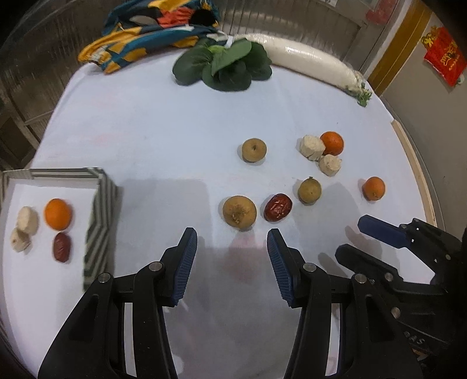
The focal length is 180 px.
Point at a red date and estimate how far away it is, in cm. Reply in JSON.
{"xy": [278, 207], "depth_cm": 15.1}
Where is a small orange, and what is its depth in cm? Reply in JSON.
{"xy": [333, 141], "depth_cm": 18.6}
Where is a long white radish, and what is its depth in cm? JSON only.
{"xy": [302, 58], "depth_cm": 26.2}
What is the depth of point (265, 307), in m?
0.13
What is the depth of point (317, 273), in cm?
7.1
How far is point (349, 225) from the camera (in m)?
0.17
